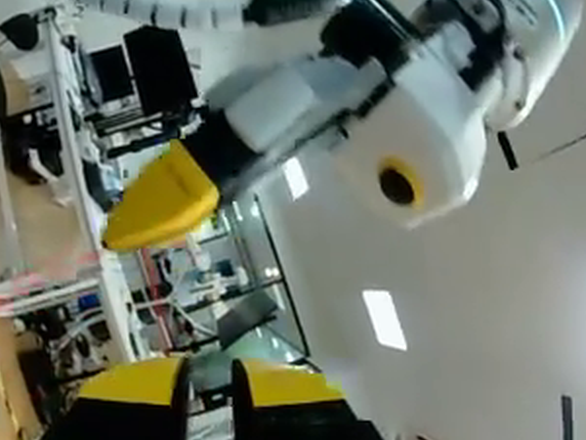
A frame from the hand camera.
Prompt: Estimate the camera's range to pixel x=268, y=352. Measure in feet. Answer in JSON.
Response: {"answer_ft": 19.2}

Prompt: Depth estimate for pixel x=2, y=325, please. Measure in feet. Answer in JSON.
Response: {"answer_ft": 5.8}

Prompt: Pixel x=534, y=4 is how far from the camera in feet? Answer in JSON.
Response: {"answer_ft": 0.6}

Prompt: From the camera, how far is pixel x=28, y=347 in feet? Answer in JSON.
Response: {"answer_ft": 6.5}

